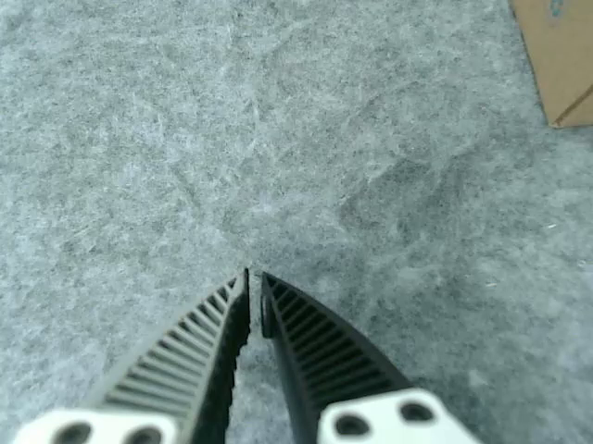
(1) between the surface at (537, 376) and the surface at (239, 333) which is further from camera
Solution: The surface at (537, 376).
(2) Say the depth of the surface at (22, 280). Measure in cm. Roughly is fine.
Solution: 16 centimetres.
(3) hey which is further back, the surface at (573, 228) or the surface at (382, 376)
Solution: The surface at (573, 228).
(4) For my depth test, please say which of the surface at (383, 284) and the surface at (141, 19) is the farther object.
Solution: The surface at (141, 19).
(5) What's the 3D distance the surface at (382, 376) to the surface at (239, 333) in cm? Roughly is fine.
Solution: 4 centimetres.
